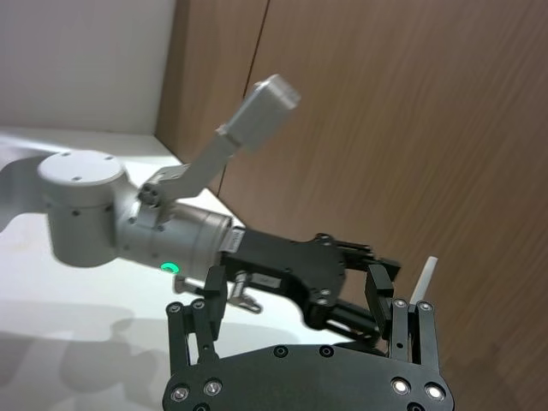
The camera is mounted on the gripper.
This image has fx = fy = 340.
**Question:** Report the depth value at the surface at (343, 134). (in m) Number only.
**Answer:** 0.492

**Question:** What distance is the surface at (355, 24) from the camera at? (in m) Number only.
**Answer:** 0.462

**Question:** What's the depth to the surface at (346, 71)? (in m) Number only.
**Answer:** 0.480

